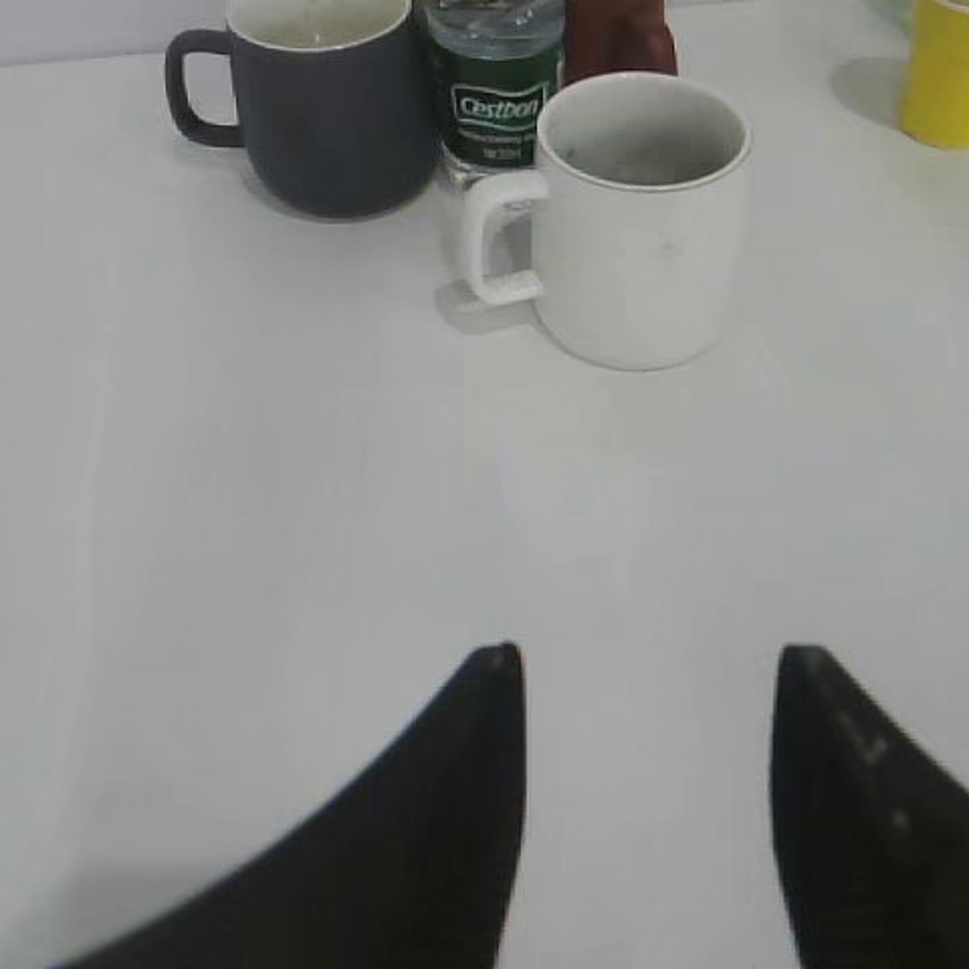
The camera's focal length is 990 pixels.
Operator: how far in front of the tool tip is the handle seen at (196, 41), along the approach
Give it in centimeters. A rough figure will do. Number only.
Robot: 38
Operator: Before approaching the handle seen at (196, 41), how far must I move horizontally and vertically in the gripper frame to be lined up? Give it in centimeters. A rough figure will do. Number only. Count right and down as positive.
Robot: [-19, -9]
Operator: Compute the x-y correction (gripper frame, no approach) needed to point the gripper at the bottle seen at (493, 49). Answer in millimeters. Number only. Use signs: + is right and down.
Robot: [-61, -82]
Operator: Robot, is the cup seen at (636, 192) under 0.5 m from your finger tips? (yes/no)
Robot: Yes
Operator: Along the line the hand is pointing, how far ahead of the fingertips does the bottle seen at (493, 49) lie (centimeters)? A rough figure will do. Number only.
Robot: 35
